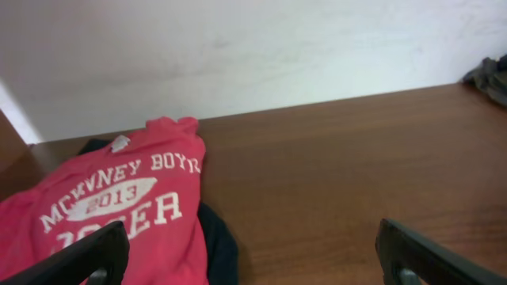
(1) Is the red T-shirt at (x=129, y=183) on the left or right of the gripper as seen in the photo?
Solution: left
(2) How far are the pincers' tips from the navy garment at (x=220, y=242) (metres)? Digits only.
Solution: 0.240
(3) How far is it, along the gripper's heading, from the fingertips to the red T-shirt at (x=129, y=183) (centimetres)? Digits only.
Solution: 28.5
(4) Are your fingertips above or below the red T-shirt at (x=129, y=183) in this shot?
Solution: below
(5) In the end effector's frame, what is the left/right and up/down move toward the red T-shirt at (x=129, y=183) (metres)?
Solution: 0.209 to the left, then 0.178 down
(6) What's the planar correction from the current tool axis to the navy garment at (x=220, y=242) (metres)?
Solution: 0.041 to the left, then 0.176 down
